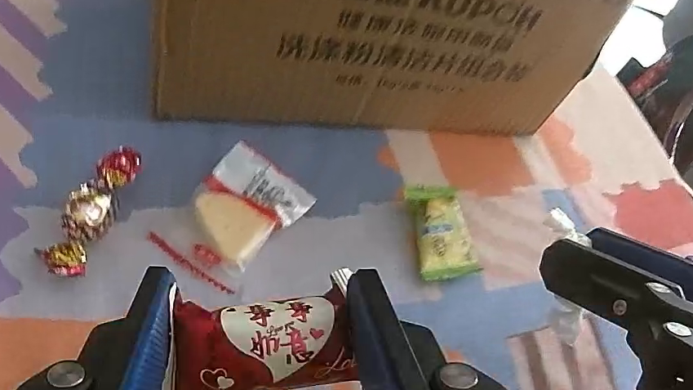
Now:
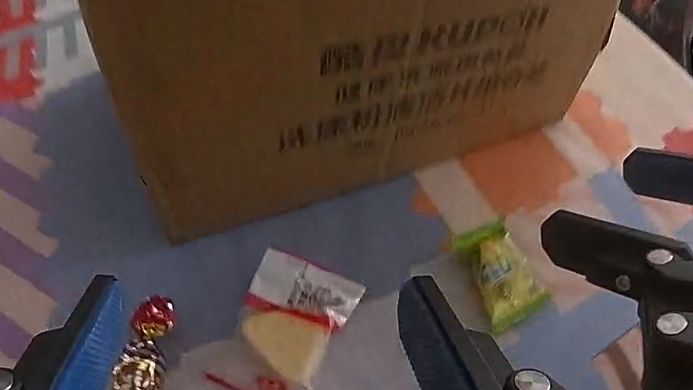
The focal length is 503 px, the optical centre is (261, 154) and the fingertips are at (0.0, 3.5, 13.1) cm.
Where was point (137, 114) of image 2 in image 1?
out of view
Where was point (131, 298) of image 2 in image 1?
[103, 150]
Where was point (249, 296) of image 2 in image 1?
[210, 176]
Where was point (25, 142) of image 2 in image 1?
[48, 7]
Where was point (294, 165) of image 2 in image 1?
[285, 73]
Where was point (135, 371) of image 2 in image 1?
[89, 203]
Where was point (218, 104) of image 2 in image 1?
out of view
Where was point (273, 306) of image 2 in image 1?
[229, 191]
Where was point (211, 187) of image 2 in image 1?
[207, 67]
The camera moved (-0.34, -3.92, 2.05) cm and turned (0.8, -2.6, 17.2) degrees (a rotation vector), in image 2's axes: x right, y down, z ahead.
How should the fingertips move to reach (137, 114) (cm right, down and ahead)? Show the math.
Same point in image 1: out of view, so can't triangulate
Depth by eye ~ 15.2 cm
Right of the camera = (x - centre x) * depth / focal length = (137 - 261) * 15.2 / 503 = -3.7 cm
Down from the camera = (y - centre y) * depth / focal length = (114 - 154) * 15.2 / 503 = -1.2 cm
Offset = (right, down, depth) - fingertips = (-3.7, -1.2, 15.2) - (0.0, 3.5, 13.1) = (-3.7, -4.7, 2.1) cm
Is that point where the fingertips would close? no
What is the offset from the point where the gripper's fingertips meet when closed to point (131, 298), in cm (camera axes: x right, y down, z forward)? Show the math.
Same point in image 1: (103, 150)
Lens distortion: small
Without the rotation = (103, 150) rotated by (-0.8, 2.6, -17.2) degrees = (134, 200)
Disparity in y = 200 - 298 = -98 px
Pixels from centre = 200 - 154 = 46 px
Depth = (focal length * move down - pixels from centre * move ahead) / disparity = (503 * (-3.92) - 46 * 2.05) / (-98) = (-1971.76 - 94.3) / (-98) = -2066.06 / (-98) = 21.1 cm
Right of the camera ~ -5.7 cm
Down from the camera ~ 6.3 cm
Offset = (right, down, depth) - fingertips = (-5.7, 6.3, 21.1) - (0.0, 3.5, 13.1) = (-5.7, 2.8, 8.0) cm
Is that point where the fingertips would close? no
